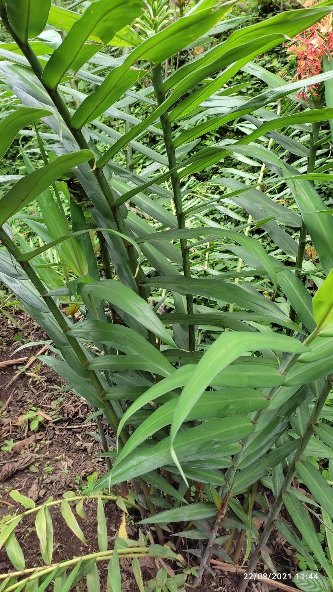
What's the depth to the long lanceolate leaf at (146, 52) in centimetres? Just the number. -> 86.3
